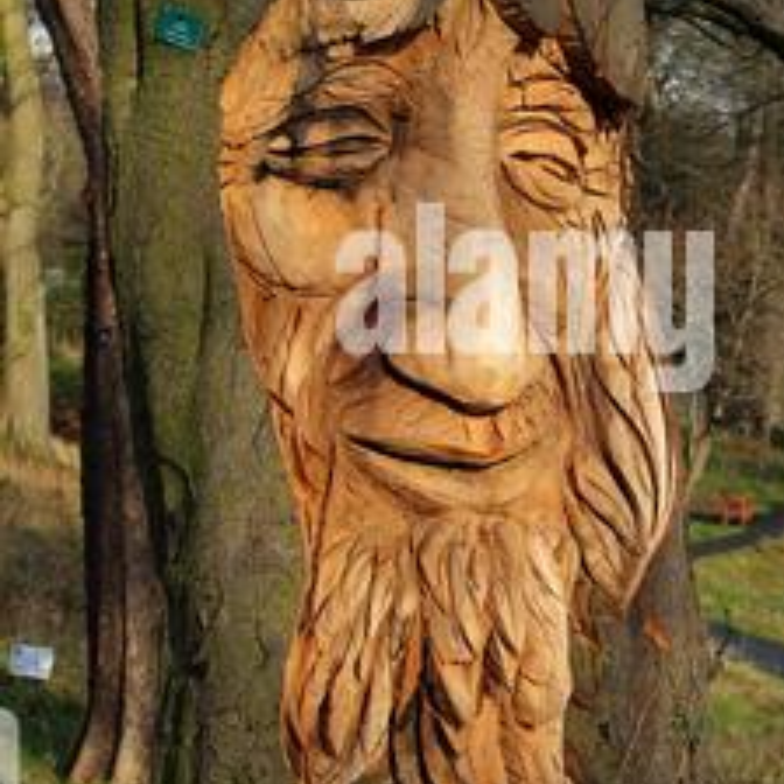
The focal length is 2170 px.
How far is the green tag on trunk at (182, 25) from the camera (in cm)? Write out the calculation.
Edges: (153, 28), (205, 28)
Physical span ≈ 10.5 cm
Span in pixels = 205 - 153 = 52 px
Depth = focal length · physical span / span in pixels = 2170 · 10.5 / 52 = 438.2 cm
